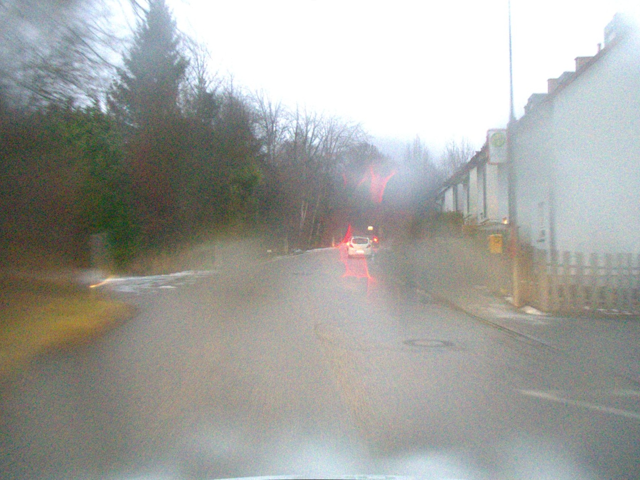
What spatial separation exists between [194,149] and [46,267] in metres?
12.6

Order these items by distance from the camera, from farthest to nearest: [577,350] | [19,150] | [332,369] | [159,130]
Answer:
[159,130]
[19,150]
[577,350]
[332,369]

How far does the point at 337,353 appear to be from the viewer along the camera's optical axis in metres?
8.63

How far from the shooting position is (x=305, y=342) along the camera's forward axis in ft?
30.5

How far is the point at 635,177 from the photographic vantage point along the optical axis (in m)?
18.4

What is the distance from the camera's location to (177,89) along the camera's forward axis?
97.6 ft

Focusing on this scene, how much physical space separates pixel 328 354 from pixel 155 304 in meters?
6.95

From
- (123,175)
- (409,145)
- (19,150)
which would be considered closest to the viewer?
(19,150)

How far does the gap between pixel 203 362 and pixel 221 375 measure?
30.1 inches

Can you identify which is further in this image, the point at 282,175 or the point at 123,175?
the point at 282,175

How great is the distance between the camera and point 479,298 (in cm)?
1542

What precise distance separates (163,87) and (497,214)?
619 inches

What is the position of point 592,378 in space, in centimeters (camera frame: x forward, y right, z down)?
(731, 306, 149)

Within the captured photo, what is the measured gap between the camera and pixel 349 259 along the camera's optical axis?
45743 millimetres

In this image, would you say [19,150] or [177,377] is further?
[19,150]

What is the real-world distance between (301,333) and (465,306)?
5.38 metres

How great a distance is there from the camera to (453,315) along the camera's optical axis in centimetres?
1298

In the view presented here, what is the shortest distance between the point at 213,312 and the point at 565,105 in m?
11.5

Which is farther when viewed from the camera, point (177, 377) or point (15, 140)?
point (15, 140)

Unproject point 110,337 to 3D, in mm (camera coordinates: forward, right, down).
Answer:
(9477, -3092, 1363)

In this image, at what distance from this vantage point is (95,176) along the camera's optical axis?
24.6 meters

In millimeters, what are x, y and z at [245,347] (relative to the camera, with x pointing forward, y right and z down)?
(8680, -1009, 1384)

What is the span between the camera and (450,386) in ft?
22.4
